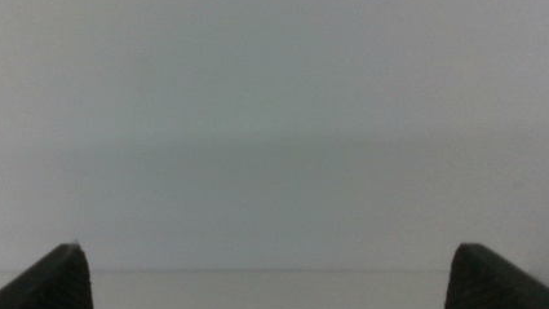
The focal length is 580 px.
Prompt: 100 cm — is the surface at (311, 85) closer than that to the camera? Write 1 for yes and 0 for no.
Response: 1

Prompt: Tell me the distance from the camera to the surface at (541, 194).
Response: ~65.7 cm.

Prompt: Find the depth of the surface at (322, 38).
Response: ~59.3 cm.

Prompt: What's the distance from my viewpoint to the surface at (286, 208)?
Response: ~68.0 cm.

